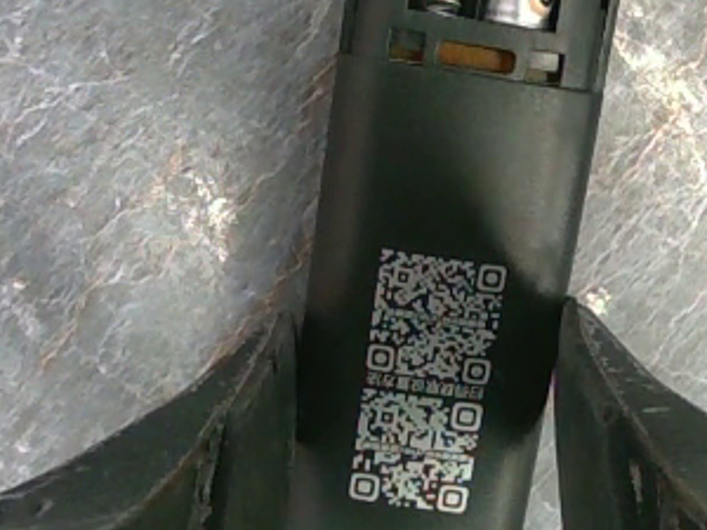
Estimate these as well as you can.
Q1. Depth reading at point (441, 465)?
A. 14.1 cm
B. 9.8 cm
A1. A

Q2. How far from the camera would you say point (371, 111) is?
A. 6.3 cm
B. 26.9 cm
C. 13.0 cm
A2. C

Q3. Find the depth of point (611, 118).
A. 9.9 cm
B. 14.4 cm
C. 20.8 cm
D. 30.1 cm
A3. B

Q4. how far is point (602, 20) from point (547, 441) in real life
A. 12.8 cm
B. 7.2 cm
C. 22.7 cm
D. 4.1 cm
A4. B

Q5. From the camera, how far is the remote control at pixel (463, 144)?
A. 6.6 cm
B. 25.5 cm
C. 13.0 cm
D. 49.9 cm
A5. C

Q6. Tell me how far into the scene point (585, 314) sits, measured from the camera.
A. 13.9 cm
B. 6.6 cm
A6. A

